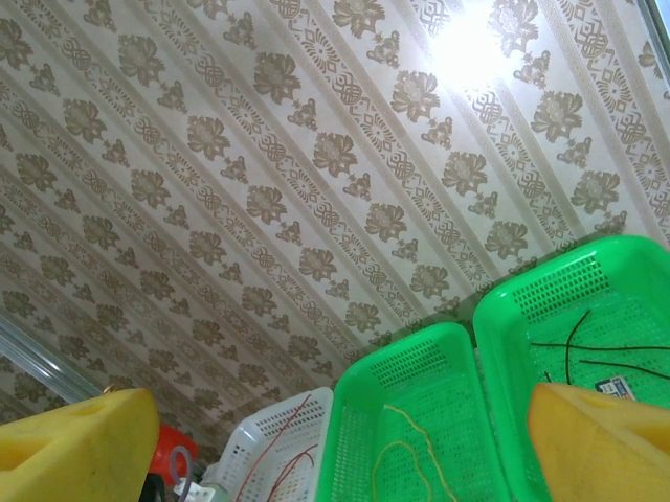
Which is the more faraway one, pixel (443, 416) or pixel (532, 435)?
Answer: pixel (443, 416)
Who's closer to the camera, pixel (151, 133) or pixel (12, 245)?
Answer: pixel (151, 133)
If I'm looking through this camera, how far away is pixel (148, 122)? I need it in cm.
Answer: 61.5
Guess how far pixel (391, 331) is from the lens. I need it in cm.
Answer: 75.8
